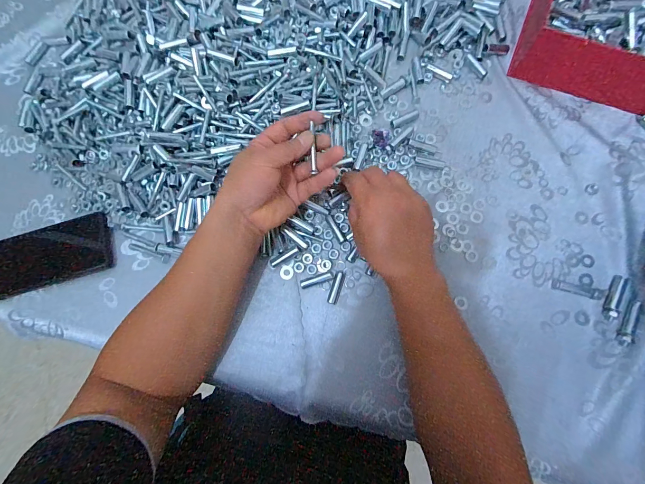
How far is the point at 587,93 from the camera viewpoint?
437 mm

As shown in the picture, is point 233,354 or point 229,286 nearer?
point 229,286

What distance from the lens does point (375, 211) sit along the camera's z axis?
0.320 meters

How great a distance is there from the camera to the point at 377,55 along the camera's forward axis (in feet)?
1.452

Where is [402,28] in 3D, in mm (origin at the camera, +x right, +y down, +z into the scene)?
(116, -306, 447)

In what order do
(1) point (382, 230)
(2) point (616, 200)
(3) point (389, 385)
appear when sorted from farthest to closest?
(2) point (616, 200)
(3) point (389, 385)
(1) point (382, 230)

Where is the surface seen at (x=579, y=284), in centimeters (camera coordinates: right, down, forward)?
(31.0, 5.1, 37.5)

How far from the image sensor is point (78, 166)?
425mm

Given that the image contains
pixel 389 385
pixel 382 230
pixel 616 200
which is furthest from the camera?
pixel 616 200

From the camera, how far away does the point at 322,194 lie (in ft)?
1.300

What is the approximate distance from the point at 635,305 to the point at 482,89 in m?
0.328

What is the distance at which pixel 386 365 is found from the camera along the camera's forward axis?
1.199 ft

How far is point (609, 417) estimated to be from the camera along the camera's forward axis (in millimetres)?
340

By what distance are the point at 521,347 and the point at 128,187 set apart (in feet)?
1.724

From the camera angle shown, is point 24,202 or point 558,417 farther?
point 24,202

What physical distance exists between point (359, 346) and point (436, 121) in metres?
0.318

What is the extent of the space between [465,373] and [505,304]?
119mm

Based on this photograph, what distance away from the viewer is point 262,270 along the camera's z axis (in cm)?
38.9

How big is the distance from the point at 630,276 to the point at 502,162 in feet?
0.653

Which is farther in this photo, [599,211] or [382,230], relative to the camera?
[599,211]

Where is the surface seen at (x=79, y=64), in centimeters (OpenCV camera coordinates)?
(-34.4, -25.2, 44.1)

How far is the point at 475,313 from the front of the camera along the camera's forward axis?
374mm

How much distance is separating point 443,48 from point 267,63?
0.249 metres
